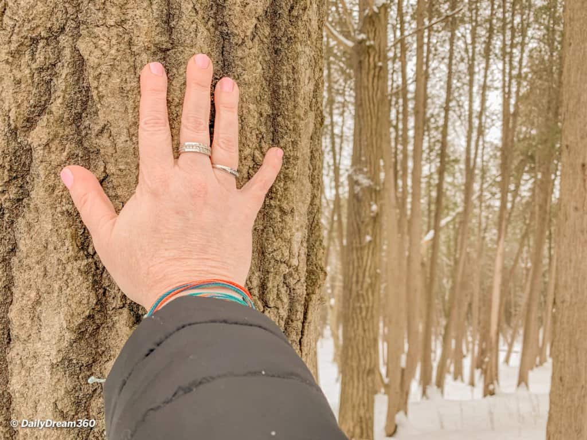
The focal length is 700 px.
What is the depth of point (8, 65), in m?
0.549
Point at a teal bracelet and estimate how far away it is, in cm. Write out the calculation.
Position in the image: (231, 286)
Opposite edges: (157, 298), (248, 292)
Size in the image = √((248 - 157)² + (298 - 292)²) = 91 px
Physical size ≈ 6.3 cm
Depth = focal length · physical size / size in the image = 700 · 6.3 / 91 = 48.5 cm
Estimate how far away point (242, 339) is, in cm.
43.1
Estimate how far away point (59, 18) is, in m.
0.548
